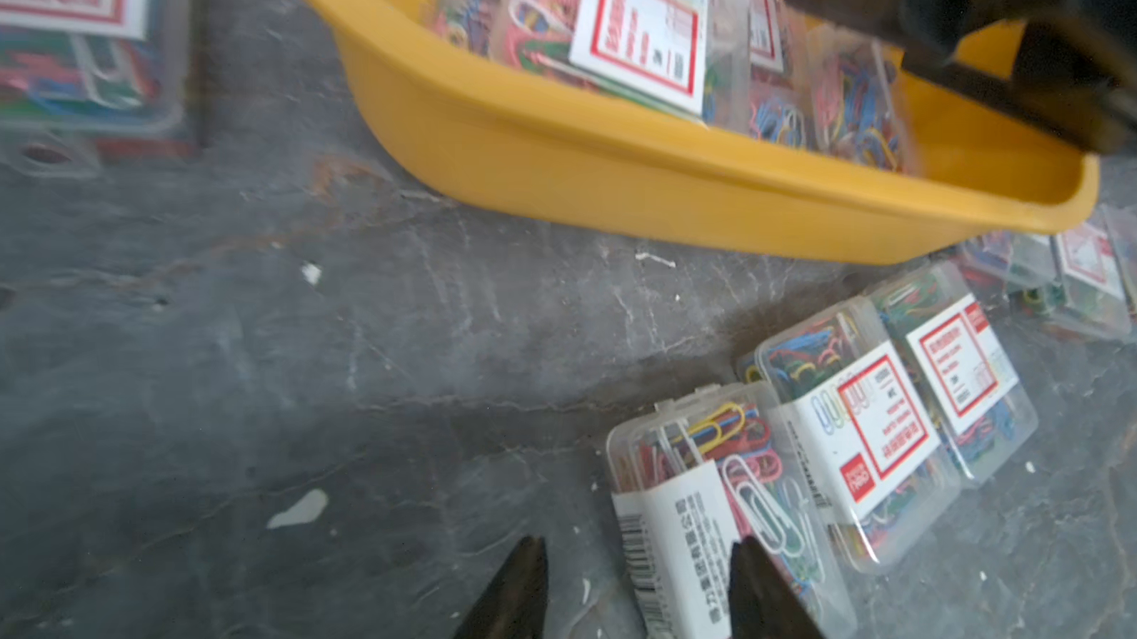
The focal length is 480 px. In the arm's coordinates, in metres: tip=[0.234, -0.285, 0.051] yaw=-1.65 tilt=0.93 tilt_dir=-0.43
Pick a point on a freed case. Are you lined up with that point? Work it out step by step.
Freed case: pixel (708, 498)
Going straight down, the gripper lands at: (576, 532)
Gap right in the image ≈ 0.028 m
Gap up in the image ≈ 0.007 m
Image right, in the arm's axes = (cos(yaw), sin(yaw)) = (cos(-1.65), sin(-1.65)) = (-0.079, -0.997)
Image up, in the arm's axes = (-sin(yaw), cos(yaw)) = (0.997, -0.079)
Move = gap right × image right + gap up × image up = 0.028 × (-0.079, -0.997) + 0.007 × (0.997, -0.079) = (0.005, -0.028) m
New position = tip + move = (0.234, -0.285) + (0.005, -0.028) = (0.239, -0.313) m
Length of the move = √(0.005² + (-0.028)²) = 0.028 m
Lined up (within 0.02 m)? 0.028 ≥ 0.02, so no
